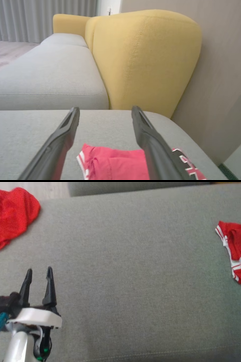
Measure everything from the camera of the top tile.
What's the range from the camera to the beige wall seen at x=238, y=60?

It's roughly 44.7 cm from the lens.

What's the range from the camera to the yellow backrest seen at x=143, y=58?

About 47.9 cm from the camera.

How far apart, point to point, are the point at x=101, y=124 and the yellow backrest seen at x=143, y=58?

Estimated: 28.0 cm.

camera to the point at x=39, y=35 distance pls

Around 303.5 cm.

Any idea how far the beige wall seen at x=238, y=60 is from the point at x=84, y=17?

Close to 259.8 cm.

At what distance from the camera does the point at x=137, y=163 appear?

Its depth is about 19.7 cm.

